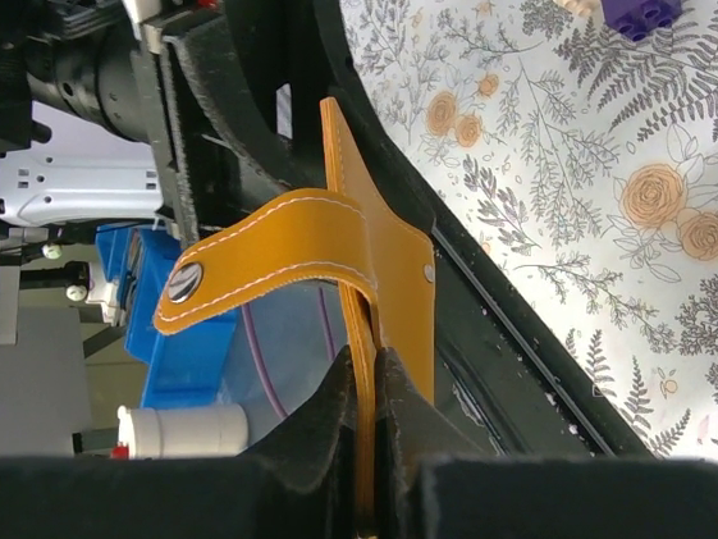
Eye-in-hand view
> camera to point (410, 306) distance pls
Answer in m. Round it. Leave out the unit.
0.17
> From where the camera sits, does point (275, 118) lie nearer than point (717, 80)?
Yes
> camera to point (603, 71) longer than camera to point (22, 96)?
Yes
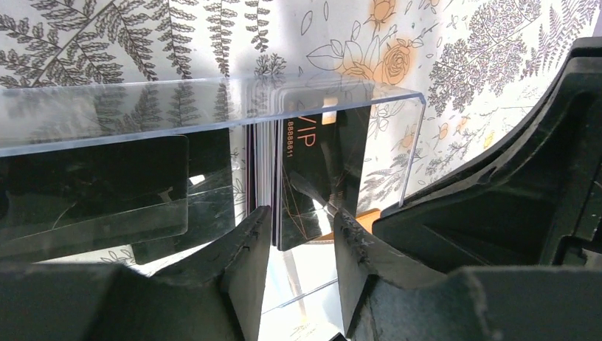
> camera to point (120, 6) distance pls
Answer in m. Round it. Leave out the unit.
0.12
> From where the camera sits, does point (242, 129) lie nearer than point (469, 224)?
No
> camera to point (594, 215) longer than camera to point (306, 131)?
No
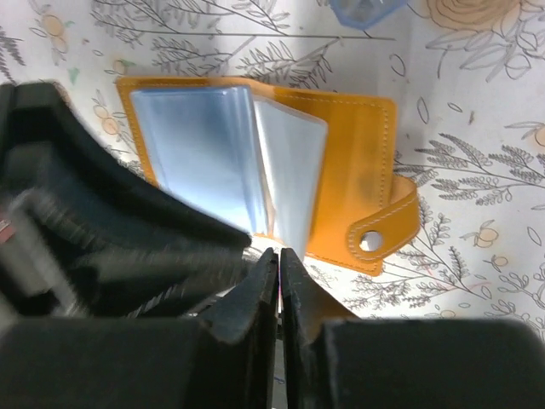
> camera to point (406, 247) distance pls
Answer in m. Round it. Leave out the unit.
0.22
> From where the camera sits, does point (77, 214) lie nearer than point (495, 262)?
Yes
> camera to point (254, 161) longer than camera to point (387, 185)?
Yes
